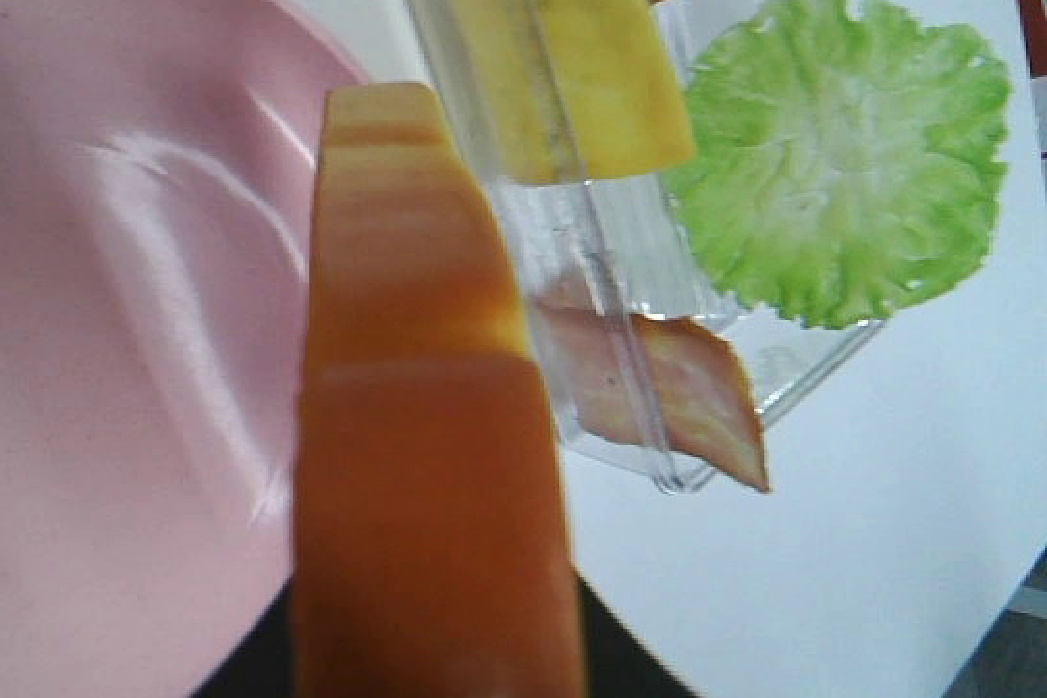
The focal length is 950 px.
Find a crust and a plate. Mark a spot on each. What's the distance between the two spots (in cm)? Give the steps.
Crust: at (432, 567), depth: about 6.6 cm
Plate: at (24, 413), depth: about 21.2 cm
Difference across the image: about 9.0 cm
Depth difference = 21.2 - 6.6 = 14.6 cm
Straight-line distance = sqrt(difference across the image^2 + depth difference^2) = sqrt(9.0^2 + 14.6^2) = 17.2 cm
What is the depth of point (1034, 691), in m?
2.31
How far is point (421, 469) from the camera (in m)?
0.07
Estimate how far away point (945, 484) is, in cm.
48.8
